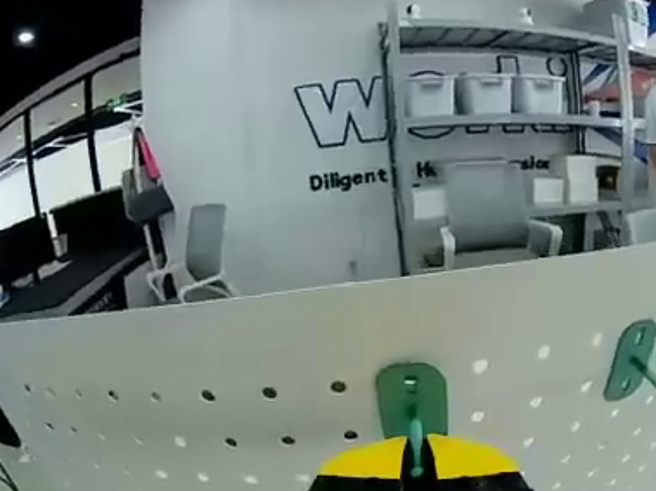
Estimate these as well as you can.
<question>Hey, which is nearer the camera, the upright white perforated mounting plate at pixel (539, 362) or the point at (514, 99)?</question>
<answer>upright white perforated mounting plate at pixel (539, 362)</answer>
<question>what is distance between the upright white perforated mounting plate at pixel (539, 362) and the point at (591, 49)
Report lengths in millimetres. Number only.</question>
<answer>2781</answer>
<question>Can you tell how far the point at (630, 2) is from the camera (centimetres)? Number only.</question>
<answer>145.3</answer>
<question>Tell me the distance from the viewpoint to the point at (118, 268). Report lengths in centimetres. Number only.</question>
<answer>203.3</answer>
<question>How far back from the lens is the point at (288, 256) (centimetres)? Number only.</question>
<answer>262.3</answer>
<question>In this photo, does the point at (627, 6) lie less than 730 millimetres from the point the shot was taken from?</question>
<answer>No.</answer>
